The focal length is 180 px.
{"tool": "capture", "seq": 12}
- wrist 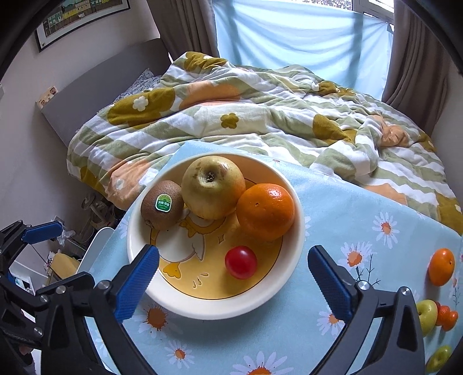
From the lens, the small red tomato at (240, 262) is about 156 millimetres away.
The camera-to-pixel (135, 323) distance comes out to 151 millimetres.
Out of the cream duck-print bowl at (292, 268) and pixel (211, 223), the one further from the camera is pixel (211, 223).
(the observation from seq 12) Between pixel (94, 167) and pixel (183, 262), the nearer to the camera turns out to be pixel (183, 262).
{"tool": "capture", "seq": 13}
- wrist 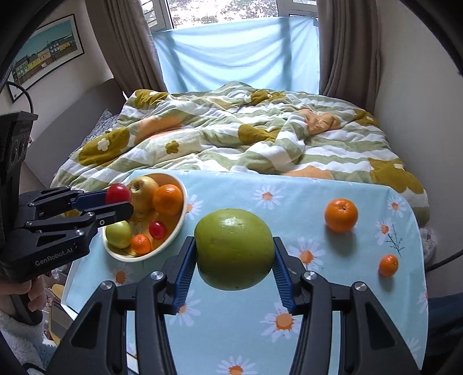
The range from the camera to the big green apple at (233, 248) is 87 millimetres.
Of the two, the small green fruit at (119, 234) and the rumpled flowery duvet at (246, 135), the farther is the rumpled flowery duvet.
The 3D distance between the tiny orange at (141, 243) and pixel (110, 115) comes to 1393 millimetres.
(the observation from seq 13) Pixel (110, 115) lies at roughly 1086 millimetres from the camera.
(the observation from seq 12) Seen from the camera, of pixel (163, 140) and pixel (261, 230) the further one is pixel (163, 140).
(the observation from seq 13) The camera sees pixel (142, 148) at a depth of 742 millimetres.
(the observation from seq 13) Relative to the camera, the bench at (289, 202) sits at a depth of 308 millimetres.
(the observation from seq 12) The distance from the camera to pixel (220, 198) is 174 millimetres.
